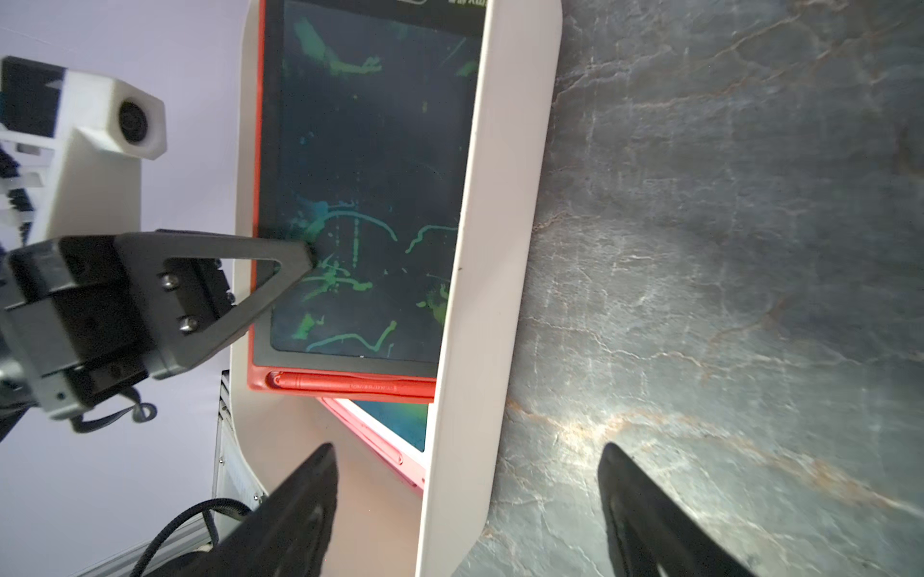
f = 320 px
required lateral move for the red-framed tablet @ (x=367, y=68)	left
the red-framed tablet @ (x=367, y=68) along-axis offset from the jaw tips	13.3 cm
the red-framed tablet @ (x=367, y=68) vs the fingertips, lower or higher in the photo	higher
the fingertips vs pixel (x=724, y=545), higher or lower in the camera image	higher
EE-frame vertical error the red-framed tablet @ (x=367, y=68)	10.5 cm up
